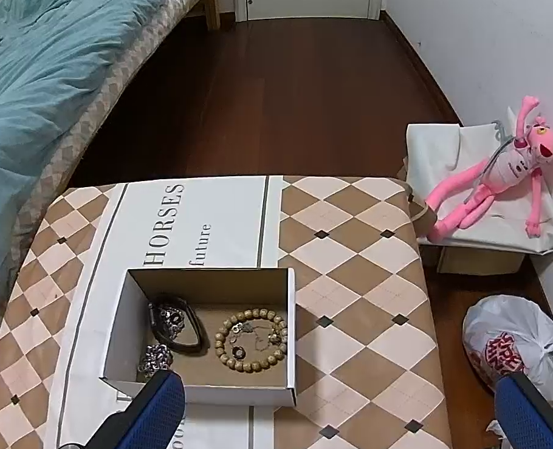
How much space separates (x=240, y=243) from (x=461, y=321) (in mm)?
644

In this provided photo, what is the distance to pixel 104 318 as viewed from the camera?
41.6 cm

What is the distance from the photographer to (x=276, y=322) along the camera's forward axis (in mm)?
392

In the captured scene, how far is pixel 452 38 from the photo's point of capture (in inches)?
48.28

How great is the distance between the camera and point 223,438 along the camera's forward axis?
320 millimetres

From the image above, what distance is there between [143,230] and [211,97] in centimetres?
123.3

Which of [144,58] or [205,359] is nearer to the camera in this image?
[205,359]

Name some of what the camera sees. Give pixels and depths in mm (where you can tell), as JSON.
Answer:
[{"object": "table", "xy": [366, 401], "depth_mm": 333}, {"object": "white plastic bag", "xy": [518, 346], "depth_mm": 585}, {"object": "black band", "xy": [178, 323]}, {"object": "pink plush toy", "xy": [500, 170], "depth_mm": 782}, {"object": "open cardboard box", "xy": [290, 334], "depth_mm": 314}, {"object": "silver chain bracelet", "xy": [155, 358]}]

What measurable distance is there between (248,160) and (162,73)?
93.6 cm

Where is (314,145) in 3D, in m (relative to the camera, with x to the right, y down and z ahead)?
(0.130, -0.283, 1.318)

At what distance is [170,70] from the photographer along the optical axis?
71.89 inches

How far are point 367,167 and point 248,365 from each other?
38.94 inches

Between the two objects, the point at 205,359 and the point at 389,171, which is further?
the point at 389,171

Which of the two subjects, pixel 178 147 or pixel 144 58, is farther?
pixel 178 147

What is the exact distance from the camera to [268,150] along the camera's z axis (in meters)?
1.311

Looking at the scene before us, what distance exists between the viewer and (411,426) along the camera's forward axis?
1.012 feet

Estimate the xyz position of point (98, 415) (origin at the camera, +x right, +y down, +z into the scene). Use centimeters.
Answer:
(-20.5, 19.8, 33.8)

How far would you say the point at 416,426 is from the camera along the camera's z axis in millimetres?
308
